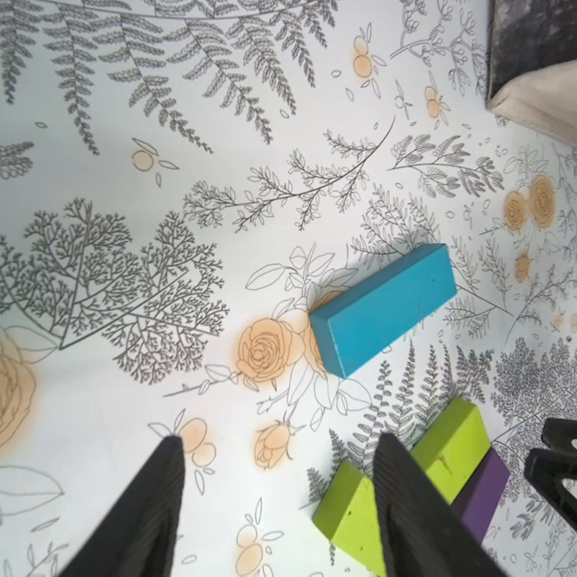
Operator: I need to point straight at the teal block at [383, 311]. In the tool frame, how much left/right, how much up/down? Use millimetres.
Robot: It's 53 mm to the right and 24 mm down.
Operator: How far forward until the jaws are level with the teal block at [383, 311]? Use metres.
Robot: The teal block at [383, 311]: 0.087 m.
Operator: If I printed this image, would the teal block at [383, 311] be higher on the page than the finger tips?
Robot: Yes.
